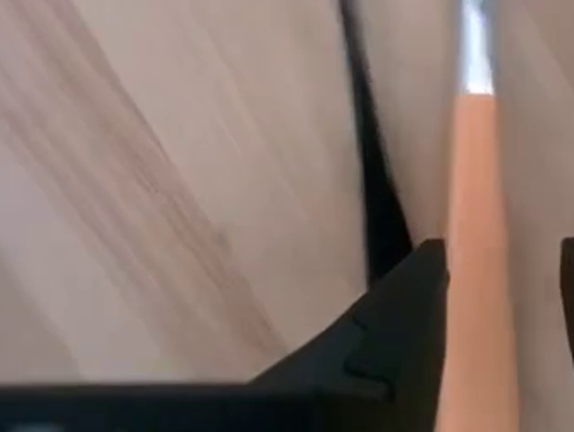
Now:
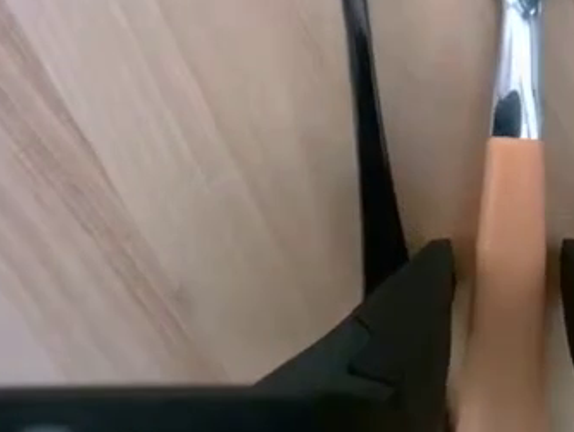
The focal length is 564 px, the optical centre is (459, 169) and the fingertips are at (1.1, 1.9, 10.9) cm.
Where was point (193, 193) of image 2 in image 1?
[229, 157]
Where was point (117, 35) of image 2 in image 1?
[165, 35]
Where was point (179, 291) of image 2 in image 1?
[219, 235]
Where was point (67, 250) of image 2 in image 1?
[130, 205]
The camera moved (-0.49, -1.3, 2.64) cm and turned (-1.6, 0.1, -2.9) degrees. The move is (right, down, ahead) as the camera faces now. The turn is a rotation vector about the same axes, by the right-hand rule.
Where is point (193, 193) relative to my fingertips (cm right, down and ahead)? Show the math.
Match in image 1: (229, 157)
Lens distortion: small
With the camera's turn undone = (229, 157) rotated by (1.6, -0.1, 2.9) degrees = (229, 130)
Disparity in y = 130 − 193 = -63 px
Pixels from centre = 130 − 169 = -39 px
Depth = (focal length × move down − pixels from centre × move ahead) ÷ disparity = (564 × (-1.3) − (-39) × 2.64) ÷ (-63) = (-733.2 − (-102.96)) ÷ (-63) = -630.24 ÷ (-63) = 10.0 cm
Right of the camera = (x − centre x) × depth ÷ focal length = (193 − 459) × 10.0 ÷ 564 = -4.7 cm
Down from the camera = (y − centre y) × depth ÷ focal length = (193 − 169) × 10.0 ÷ 564 = 0.4 cm
From the fingertips = (right, down, depth) − fingertips = (-4.7, 0.4, 10.0) − (1.1, 1.9, 10.9) = (-5.8, -1.5, -0.9) cm
Between the fingers? no
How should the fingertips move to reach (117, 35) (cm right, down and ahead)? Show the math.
Match in image 1: (165, 35)
Lens distortion: small
With the camera's turn undone = (165, 35) rotated by (1.6, -0.1, 2.9) degrees = (169, 3)
Disparity in x = 169 − 117 = 52 px
Pixels from centre = 169 − 459 = -290 px
Depth = (focal length × move right − pixels from centre × move ahead) ÷ disparity = (564 × (-0.49) − (-290) × 2.64) ÷ 52 = (-276.36 − (-765.6)) ÷ 52 = 489.24 ÷ 52 = 9.4 cm
Right of the camera = (x − centre x) × depth ÷ focal length = (117 − 459) × 9.4 ÷ 564 = -5.7 cm
Down from the camera = (y − centre y) × depth ÷ focal length = (35 − 169) × 9.4 ÷ 564 = -2.2 cm
From the fingertips = (right, down, depth) − fingertips = (-5.7, -2.2, 9.4) − (1.1, 1.9, 10.9) = (-6.8, -4.1, -1.5) cm
Between the fingers? no
